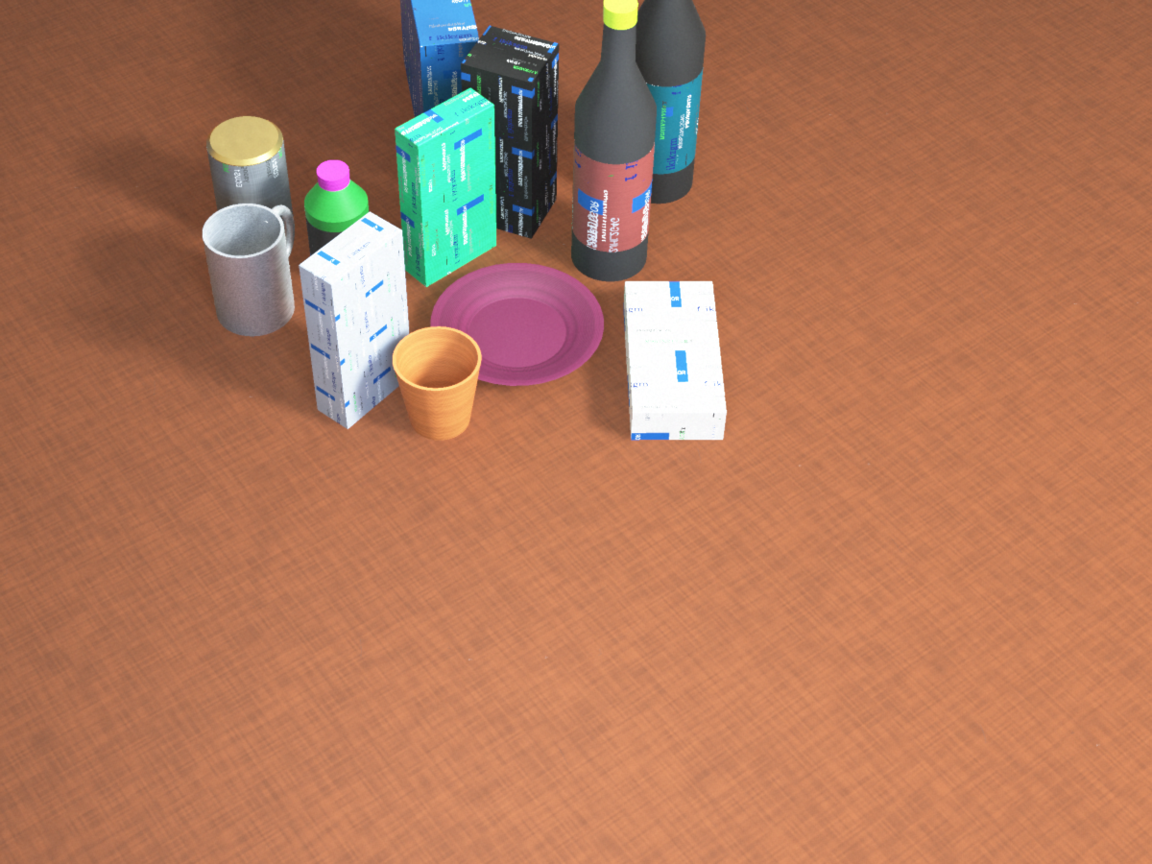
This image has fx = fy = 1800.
- Is distance camera to the can at (249, 163) smaller than 3 feet? Format: JSON
- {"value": false}
- Depth estimate for the spot at pixel (313, 365), please. Use feet. Format: JSON
- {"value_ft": 5.3}
- What's the distance from my viewpoint to the box at (447, 185)? Use feet. Format: JSON
- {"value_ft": 5.6}
- For this image, determine the depth of the spot at pixel (1102, 370). Use feet. Format: JSON
- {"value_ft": 5.6}
- Relative to the camera, is the spot at pixel (713, 18) nearer than the spot at pixel (494, 335)? Format: JSON
- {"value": false}
